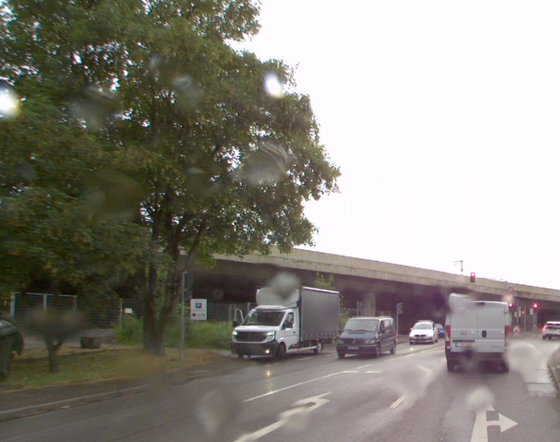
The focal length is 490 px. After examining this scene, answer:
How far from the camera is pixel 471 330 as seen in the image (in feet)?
45.1

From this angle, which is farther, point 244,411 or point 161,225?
point 161,225

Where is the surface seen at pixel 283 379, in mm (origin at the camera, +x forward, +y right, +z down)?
(14140, 61, 4429)

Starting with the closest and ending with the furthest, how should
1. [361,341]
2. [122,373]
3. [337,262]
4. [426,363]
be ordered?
1. [122,373]
2. [426,363]
3. [361,341]
4. [337,262]

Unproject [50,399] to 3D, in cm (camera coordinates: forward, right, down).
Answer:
(1132, -448, 365)

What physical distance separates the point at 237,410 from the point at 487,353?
7920 mm

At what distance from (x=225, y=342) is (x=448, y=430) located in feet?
74.9

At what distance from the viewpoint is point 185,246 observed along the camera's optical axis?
21902mm

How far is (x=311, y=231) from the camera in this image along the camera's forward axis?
22.1 m

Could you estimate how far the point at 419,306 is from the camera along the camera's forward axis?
238ft

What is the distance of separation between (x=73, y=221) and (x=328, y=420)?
7354mm

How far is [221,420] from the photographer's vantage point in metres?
8.51

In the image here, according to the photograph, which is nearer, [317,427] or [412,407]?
[317,427]

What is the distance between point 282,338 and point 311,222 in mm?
5046

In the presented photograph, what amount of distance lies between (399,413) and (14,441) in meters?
5.59

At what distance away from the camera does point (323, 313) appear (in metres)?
25.0

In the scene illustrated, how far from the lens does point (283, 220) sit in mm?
20350

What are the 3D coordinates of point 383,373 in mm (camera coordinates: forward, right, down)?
(14290, 2985, 4484)

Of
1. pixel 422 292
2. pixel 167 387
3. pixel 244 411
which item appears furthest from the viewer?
pixel 422 292

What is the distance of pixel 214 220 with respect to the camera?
69.9 ft

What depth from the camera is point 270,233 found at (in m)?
24.0

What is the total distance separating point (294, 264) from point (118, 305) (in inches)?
1135
